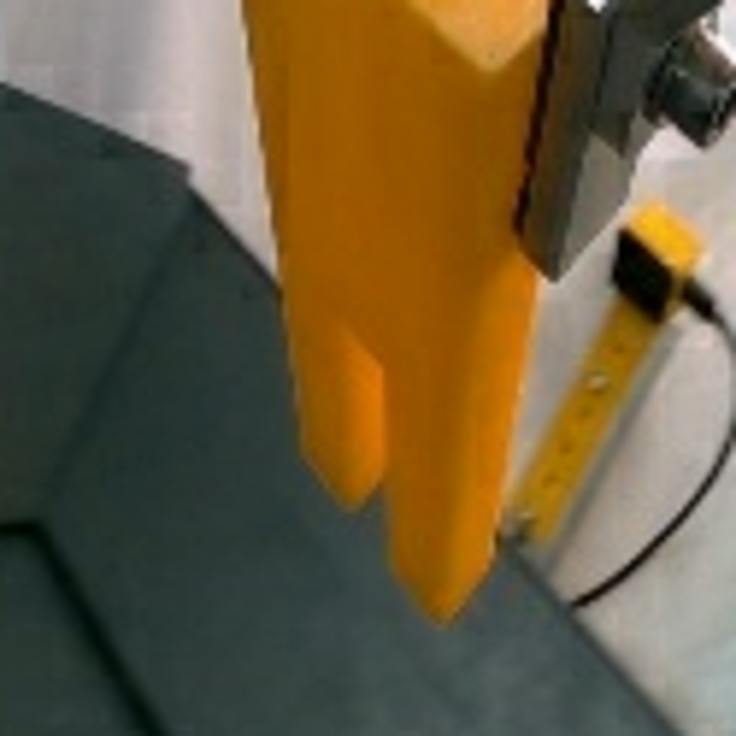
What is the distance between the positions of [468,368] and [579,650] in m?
0.40

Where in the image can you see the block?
(397, 179)

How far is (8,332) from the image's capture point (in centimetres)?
55.6

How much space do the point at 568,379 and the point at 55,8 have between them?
1.936 ft

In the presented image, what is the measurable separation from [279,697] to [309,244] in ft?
1.22

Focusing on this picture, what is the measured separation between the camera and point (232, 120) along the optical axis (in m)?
0.78

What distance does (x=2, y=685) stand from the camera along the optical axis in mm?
473

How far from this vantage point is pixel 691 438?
0.61 metres

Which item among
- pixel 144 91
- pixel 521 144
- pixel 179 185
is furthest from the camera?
pixel 144 91

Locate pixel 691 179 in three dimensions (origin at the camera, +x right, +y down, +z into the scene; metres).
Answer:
(0.216, -0.094, 0.608)

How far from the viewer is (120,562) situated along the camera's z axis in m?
0.56

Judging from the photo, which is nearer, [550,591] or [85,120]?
[550,591]

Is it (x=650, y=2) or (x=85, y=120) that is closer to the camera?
(x=650, y=2)

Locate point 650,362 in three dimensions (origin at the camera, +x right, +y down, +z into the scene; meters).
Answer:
(0.189, -0.004, 0.619)

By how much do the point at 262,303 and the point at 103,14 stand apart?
1.184ft

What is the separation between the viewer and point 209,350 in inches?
24.66

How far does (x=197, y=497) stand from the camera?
0.57 m

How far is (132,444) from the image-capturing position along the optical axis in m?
0.59
